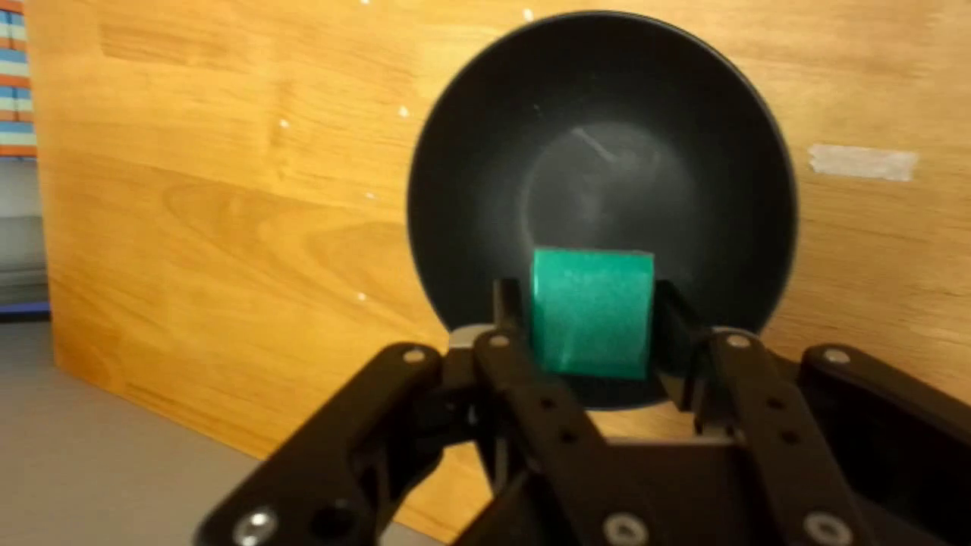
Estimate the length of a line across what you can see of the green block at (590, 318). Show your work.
True size ≈ 3.4 cm
Edges: (589, 376), (593, 251)
Size in pixels = √((593 - 589)² + (376 - 251)²) = 125 px
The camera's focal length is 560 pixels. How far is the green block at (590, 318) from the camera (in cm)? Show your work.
Depth = focal length · true size / size in pixels = 560 · 3.4 / 125 = 15.2 cm
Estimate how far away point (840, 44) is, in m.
0.24
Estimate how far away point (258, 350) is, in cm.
42.0
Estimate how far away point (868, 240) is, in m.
0.25
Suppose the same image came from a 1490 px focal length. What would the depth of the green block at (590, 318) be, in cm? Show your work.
Depth = focal length · true size / size in pixels = 1490 · 3.4 / 125 = 40.5 cm
